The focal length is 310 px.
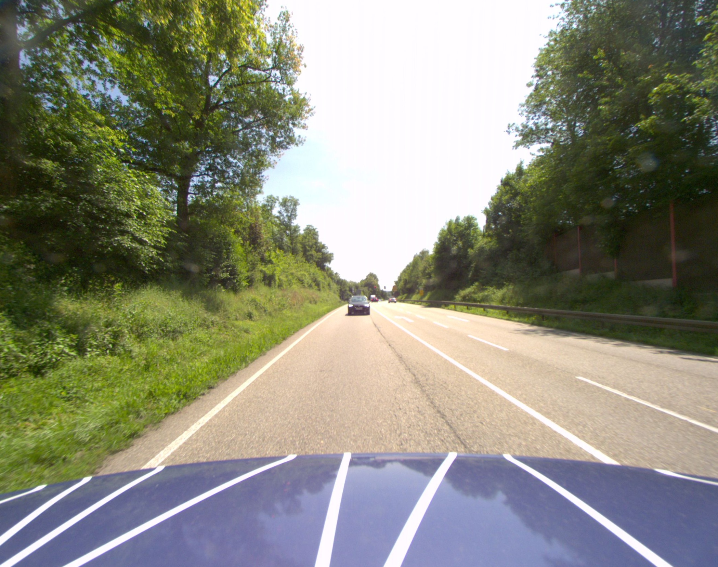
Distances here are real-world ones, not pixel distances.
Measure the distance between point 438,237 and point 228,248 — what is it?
1214 inches

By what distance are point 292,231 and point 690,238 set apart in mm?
43339

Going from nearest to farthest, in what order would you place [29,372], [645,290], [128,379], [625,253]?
[29,372] → [128,379] → [645,290] → [625,253]

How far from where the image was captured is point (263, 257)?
1072 inches

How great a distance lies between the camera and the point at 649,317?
12.0 metres

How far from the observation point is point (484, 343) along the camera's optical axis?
397 inches

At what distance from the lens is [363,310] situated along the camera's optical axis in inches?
994

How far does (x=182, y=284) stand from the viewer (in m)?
13.4

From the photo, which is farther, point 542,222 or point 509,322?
point 542,222

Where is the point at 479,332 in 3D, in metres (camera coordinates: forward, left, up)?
(12.59, -4.77, -1.99)

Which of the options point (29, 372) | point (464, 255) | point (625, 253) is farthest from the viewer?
point (464, 255)

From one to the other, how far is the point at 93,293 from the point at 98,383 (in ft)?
12.2

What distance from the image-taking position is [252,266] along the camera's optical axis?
69.2 ft

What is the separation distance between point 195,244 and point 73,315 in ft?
30.6

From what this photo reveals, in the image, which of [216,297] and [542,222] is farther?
[542,222]

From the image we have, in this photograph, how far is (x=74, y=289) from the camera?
765 cm

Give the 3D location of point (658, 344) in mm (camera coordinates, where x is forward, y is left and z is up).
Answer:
(9114, -8503, -1764)

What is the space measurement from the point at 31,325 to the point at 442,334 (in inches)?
455

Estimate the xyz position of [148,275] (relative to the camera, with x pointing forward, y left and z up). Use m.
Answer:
(10.88, 7.55, 0.28)

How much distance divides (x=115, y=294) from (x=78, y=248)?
1344 millimetres

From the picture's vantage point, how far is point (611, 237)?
1629 centimetres

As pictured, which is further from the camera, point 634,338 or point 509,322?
point 509,322

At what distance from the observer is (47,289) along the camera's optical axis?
23.0ft
